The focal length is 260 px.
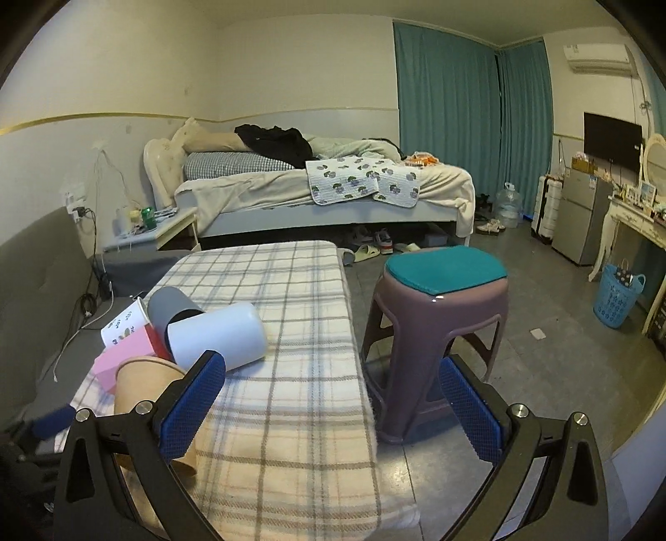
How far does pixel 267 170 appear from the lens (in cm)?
147.2

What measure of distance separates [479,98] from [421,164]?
92.34 inches

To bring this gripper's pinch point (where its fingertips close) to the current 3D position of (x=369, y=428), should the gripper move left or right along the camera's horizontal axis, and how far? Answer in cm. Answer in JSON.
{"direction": "right", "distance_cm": 3.2}

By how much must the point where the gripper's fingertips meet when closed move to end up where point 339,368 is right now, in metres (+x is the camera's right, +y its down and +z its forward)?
(0.007, 0.061, 0.143)

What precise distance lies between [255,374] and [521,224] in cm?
320.1

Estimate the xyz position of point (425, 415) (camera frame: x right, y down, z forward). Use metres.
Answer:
(0.246, 0.362, 0.586)

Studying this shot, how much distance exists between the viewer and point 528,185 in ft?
7.776

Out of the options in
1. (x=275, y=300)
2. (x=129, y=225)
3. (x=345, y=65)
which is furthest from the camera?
(x=345, y=65)

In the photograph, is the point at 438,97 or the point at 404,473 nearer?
the point at 404,473

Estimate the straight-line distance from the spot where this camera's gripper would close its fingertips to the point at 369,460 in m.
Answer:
0.127

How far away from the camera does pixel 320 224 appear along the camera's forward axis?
1.508 m

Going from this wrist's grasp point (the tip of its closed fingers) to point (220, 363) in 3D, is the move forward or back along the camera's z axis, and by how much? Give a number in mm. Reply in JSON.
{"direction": "back", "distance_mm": 28}

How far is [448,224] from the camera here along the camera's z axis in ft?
5.653

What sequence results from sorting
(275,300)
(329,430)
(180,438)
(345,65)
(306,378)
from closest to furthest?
(180,438) → (329,430) → (306,378) → (275,300) → (345,65)

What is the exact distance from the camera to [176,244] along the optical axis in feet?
4.088

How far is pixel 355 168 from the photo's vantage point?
56.64 inches

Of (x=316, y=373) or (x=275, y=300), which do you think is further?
(x=275, y=300)

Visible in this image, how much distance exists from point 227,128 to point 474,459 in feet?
10.938

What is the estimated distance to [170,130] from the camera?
143.7 centimetres

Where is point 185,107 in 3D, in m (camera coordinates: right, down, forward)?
(-1.289, -1.509, 1.596)

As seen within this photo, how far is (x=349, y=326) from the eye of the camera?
13.22 inches

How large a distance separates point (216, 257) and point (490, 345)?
0.833 metres

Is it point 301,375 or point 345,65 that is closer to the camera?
point 301,375

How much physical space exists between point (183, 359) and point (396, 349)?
443 mm

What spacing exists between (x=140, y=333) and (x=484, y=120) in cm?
384.8

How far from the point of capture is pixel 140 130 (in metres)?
1.080

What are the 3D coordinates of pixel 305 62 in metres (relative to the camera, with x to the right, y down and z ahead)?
(-0.305, -2.438, 2.098)
